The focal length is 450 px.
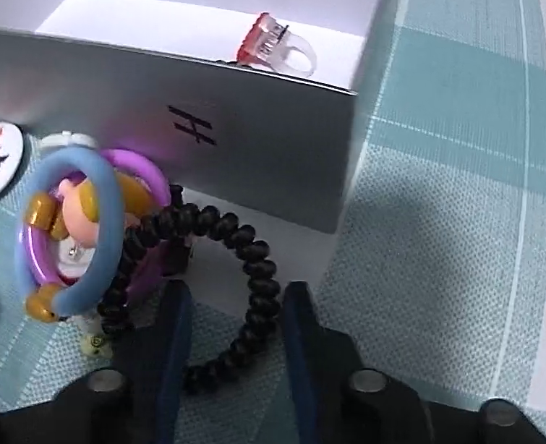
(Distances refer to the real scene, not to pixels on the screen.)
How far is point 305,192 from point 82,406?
0.264ft

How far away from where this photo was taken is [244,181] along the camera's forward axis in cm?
13.1

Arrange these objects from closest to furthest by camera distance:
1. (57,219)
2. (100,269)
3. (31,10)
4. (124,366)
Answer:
(124,366), (100,269), (57,219), (31,10)

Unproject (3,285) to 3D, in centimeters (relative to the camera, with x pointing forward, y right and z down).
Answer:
(13.5, -9.3, 2.4)

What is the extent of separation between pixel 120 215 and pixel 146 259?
0.063 ft

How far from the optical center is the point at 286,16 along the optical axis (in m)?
0.183

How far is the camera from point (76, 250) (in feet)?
0.435

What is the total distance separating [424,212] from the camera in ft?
0.468

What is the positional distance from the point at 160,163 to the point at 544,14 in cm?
20.9

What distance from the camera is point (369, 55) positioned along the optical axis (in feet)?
0.319

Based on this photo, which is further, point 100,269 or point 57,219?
point 57,219

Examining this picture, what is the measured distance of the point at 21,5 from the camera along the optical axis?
181mm

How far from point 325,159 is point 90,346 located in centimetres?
8.7

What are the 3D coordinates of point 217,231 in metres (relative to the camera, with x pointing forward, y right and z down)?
(0.121, -0.015, 0.003)

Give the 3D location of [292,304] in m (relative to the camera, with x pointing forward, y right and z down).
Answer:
(0.109, 0.005, 0.020)

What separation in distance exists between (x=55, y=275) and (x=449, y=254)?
4.87 inches

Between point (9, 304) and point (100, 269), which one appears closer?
point (100, 269)

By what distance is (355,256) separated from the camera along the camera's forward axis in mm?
137

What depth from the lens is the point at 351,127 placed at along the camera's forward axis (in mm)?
94

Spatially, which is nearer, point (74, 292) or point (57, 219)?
point (74, 292)

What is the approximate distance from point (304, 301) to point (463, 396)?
0.058 meters

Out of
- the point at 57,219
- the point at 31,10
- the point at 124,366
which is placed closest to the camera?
the point at 124,366

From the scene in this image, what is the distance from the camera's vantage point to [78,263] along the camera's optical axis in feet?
0.430
